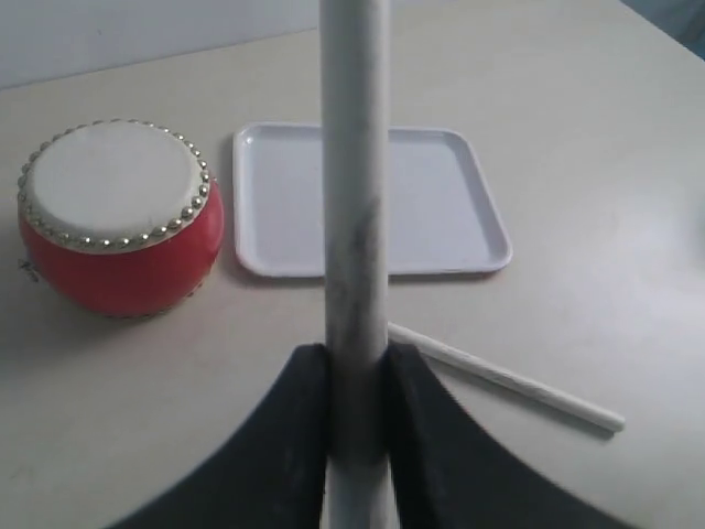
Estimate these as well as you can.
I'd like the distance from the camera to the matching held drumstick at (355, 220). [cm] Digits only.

10.4

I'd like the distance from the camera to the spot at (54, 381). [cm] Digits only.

37.9

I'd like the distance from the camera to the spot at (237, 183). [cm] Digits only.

50.5

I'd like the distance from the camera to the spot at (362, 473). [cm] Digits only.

11.3

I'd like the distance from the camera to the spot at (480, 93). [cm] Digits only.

67.0

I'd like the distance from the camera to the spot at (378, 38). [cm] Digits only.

9.8

